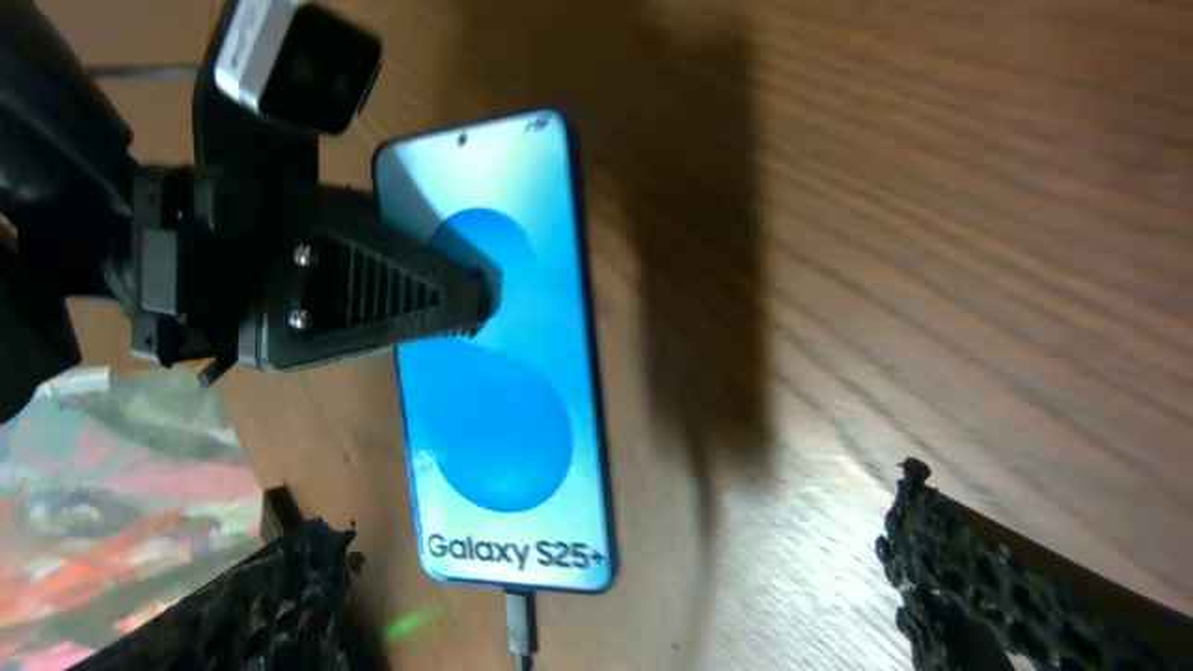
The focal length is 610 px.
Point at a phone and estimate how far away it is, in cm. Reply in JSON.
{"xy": [478, 179], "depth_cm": 18.9}
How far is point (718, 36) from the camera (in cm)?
21.7
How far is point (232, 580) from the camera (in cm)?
7.6
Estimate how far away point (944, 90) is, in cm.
16.8
